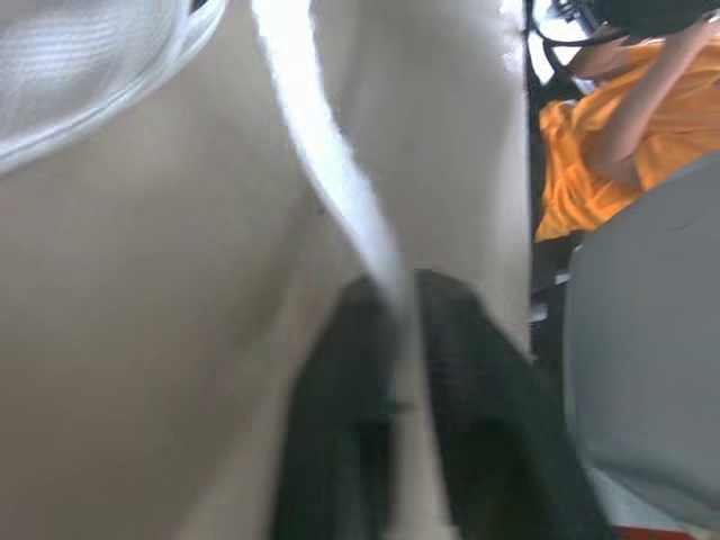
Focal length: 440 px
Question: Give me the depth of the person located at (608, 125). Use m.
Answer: around 0.892 m

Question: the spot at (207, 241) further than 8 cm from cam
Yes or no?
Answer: yes

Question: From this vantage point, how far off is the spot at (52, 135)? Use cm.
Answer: around 8.7 cm

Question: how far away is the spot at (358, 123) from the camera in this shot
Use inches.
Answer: around 5.7 in

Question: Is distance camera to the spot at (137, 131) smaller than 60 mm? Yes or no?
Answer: no

